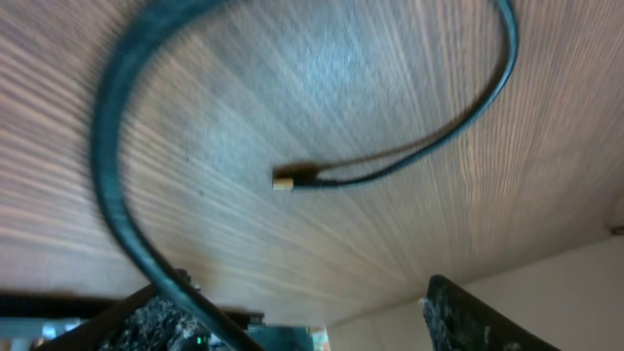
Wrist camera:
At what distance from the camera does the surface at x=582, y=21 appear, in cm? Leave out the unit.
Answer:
14.3
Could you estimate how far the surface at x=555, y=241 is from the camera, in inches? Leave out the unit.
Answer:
21.9
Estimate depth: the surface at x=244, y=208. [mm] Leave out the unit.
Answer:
215
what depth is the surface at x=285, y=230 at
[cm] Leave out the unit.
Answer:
26.1
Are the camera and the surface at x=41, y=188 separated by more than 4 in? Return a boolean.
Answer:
True
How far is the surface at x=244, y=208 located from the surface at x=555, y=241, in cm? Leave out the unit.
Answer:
59.6
